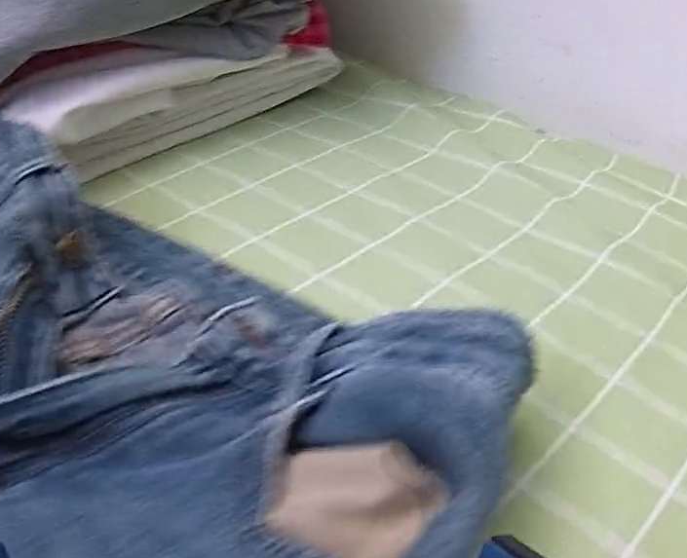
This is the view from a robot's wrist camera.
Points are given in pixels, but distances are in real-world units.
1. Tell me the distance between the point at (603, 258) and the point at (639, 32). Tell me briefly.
They're about 0.188 meters apart.
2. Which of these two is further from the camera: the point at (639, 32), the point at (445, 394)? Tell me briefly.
Looks like the point at (639, 32).
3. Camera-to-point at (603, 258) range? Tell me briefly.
Roughly 0.347 meters from the viewpoint.
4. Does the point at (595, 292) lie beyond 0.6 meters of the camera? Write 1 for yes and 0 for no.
0
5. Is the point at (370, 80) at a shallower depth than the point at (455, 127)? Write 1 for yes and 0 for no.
0
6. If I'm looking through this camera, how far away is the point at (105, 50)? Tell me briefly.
The camera is 0.415 meters from the point at (105, 50).
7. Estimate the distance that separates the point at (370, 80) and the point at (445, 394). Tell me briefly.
The distance is about 0.398 meters.
